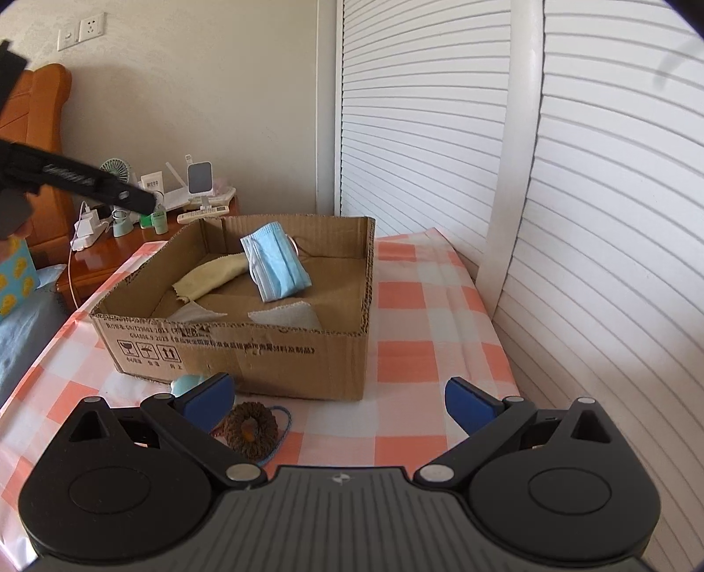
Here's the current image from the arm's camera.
1. For grasp planning: is the width of the blue face mask more than 0.04 meters? Yes or no?
Yes.
2. The brown scrunchie won't move. To reach it, does the blue face mask go up or down in the image?
Down.
3. Ignoring horizontal offset, is the box at x=269, y=360 down or up from the blue face mask in the frame?
Down.
4. If the gripper picked up the blue face mask, would it bring it closer to the camera or farther from the camera to place it at the brown scrunchie?
Closer.
